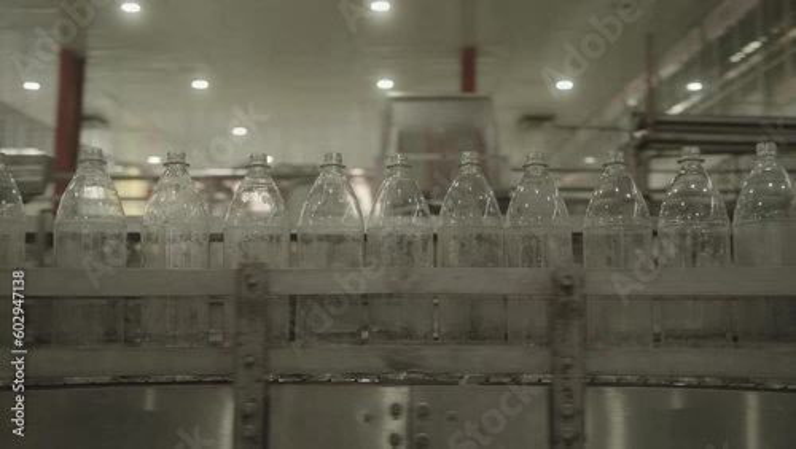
- camera range to pixel x=77, y=322: 5.1 ft
- camera range to the clear plastic bottle at pixel x=693, y=249: 5.3 ft
- camera range to pixel x=551, y=281: 4.9 ft
- camera range to pixel x=86, y=324: 5.1 ft
- camera range to pixel x=183, y=225: 5.3 ft
- straight-line distance pixel x=86, y=324 to the clear plastic bottle at pixel x=693, y=249: 2.9 ft
